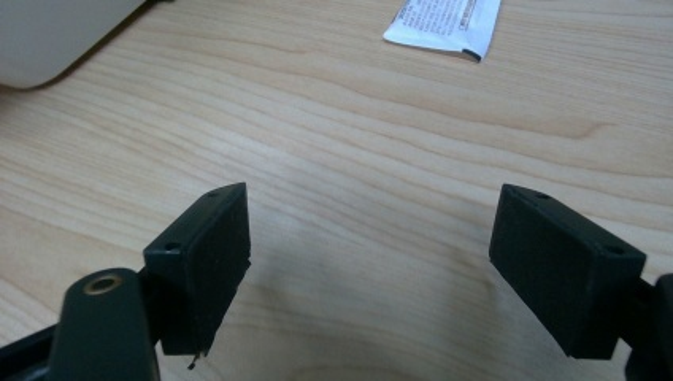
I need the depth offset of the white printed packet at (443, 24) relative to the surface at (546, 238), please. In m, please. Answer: 0.098 meters.
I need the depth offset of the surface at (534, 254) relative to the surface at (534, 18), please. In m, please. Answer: -0.100 meters.
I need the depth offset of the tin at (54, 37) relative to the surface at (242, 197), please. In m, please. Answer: 0.067 meters.
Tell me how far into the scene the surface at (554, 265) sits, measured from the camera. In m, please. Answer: 0.071 meters.
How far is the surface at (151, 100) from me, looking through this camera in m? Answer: 0.158 meters.
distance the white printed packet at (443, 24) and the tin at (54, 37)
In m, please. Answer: 0.183 meters.
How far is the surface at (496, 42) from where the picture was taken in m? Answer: 0.169 meters.
